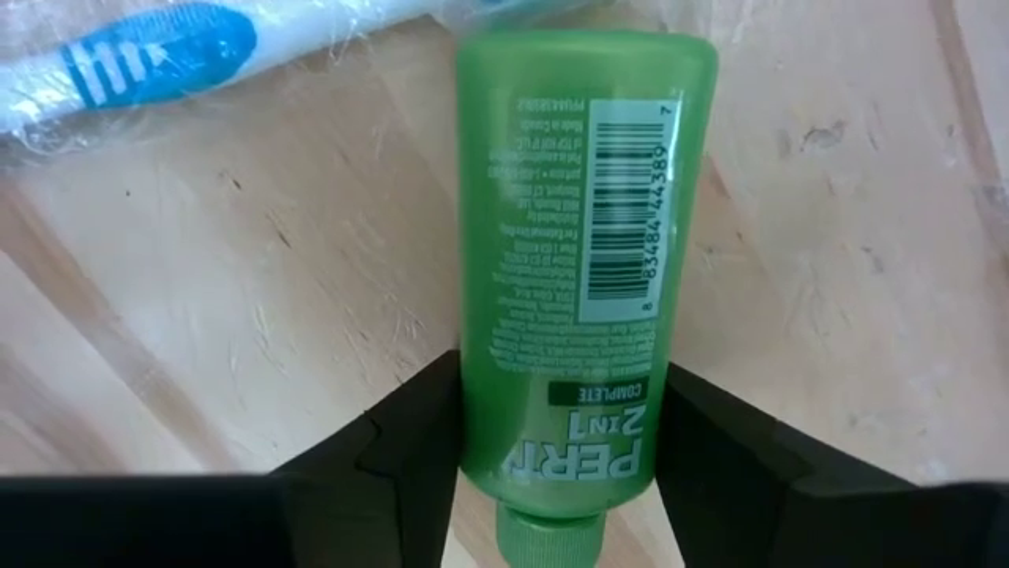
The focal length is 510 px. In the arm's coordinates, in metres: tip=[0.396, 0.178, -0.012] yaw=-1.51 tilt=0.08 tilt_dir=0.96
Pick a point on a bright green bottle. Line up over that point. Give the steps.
Bright green bottle: pixel (584, 237)
Going straight down, the gripper lands at: (554, 374)
Gap right in the picture ≈ 0.002 m
Gap up in the picture ≈ 0.035 m
Picture right, in the arm's axes = (cos(yaw), sin(yaw)) = (cos(-1.51), sin(-1.51)) = (0.061, -0.998)
Picture up, in the arm's axes = (-sin(yaw), cos(yaw)) = (0.998, 0.061)
Move = gap right × picture right + gap up × picture up = 0.002 × (0.061, -0.998) + 0.035 × (0.998, 0.061) = (0.035, 0.000) m
New position = tip + move = (0.396, 0.178) + (0.035, 0.000) = (0.431, 0.178) m
Length of the move = √(0.035² + 0.000²) = 0.035 m
Lined up before the move (within 0.02 m)? 0.035 ≥ 0.02, so no
